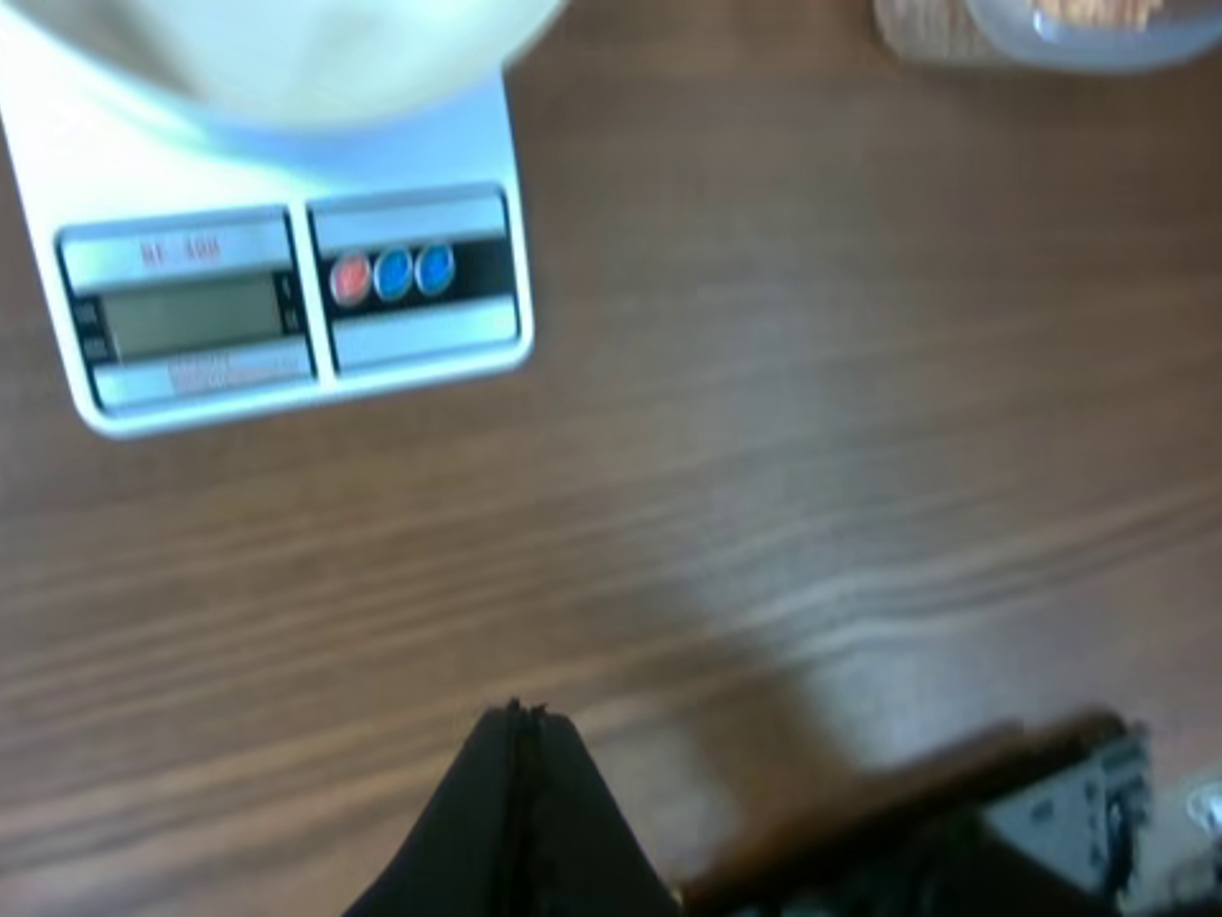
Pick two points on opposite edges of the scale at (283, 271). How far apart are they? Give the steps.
Physical size ≈ 15.1 cm
Opposite edges: (28, 223), (512, 140)
Apparent size = √((512 − 28)² + (223 − 140)²) = 491 px
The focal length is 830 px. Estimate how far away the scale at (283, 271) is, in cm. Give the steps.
Distance from the camera = focal length × physical size / apparent size = 830 × 15.1 / 491 = 25.5 cm
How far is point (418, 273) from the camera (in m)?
0.278
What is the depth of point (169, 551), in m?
0.276
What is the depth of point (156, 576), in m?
0.276
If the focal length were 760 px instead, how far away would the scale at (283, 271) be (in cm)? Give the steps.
Distance from the camera = focal length × physical size / apparent size = 760 × 15.1 / 491 = 23.4 cm
